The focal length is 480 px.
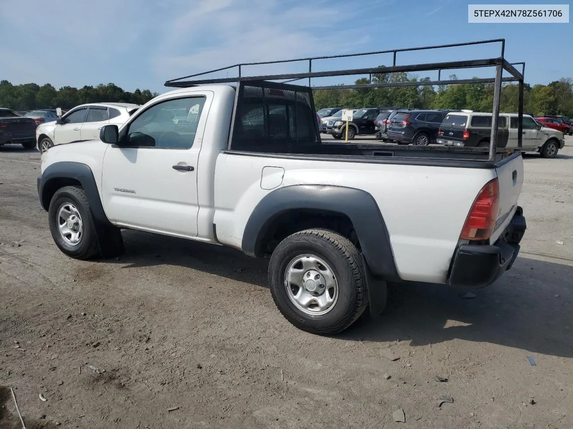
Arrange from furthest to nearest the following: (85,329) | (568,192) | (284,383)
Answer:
(568,192) → (85,329) → (284,383)

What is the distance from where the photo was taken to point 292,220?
401 centimetres

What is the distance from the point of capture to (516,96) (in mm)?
5656

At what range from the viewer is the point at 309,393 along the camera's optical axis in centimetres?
296

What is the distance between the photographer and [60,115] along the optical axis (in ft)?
46.2

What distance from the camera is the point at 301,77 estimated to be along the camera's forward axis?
12.9ft

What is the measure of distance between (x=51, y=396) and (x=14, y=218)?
5162mm

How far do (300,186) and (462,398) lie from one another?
70.0 inches

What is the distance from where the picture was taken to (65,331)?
3.67m

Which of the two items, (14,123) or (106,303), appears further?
(14,123)

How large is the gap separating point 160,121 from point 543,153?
58.3 ft

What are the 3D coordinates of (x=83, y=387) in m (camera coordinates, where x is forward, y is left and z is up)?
(2.97, 1.25, -1.07)

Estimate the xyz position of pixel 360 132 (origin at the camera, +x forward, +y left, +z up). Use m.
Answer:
(24.86, -3.83, 4.27)

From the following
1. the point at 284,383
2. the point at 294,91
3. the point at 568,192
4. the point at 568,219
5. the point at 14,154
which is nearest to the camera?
the point at 284,383

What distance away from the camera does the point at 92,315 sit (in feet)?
13.0

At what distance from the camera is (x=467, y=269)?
3133mm

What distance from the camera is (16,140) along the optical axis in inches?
671

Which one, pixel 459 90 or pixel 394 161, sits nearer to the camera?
pixel 394 161

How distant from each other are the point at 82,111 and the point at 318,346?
38.4 ft

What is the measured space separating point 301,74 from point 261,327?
2.08 metres

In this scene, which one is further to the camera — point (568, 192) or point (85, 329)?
point (568, 192)

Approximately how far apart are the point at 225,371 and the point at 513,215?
2.79 meters

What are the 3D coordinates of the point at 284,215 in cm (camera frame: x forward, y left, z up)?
(383, 2, -1)
